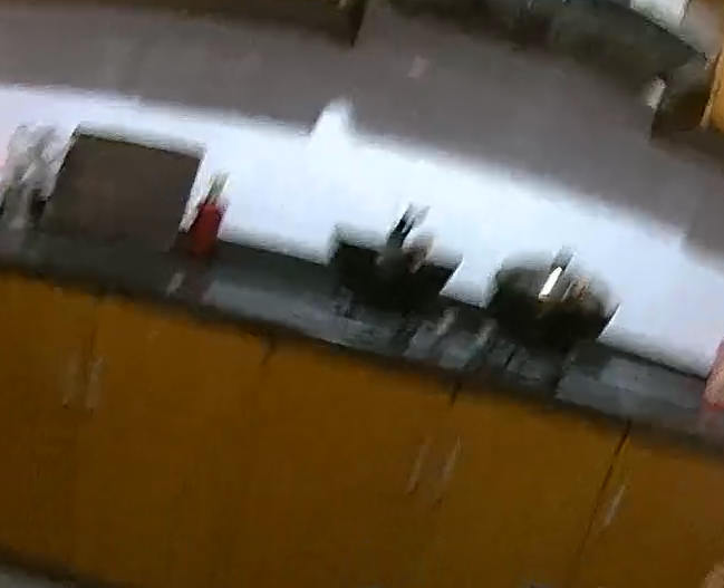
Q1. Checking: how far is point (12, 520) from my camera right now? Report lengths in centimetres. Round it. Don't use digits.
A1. One hundred forty centimetres.

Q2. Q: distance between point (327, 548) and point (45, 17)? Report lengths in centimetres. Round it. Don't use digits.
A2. One hundred seventy-nine centimetres.

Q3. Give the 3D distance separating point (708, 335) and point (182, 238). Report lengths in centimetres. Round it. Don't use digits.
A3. One hundred fifty-seven centimetres.

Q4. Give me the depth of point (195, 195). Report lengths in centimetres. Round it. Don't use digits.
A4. One hundred ninety centimetres.

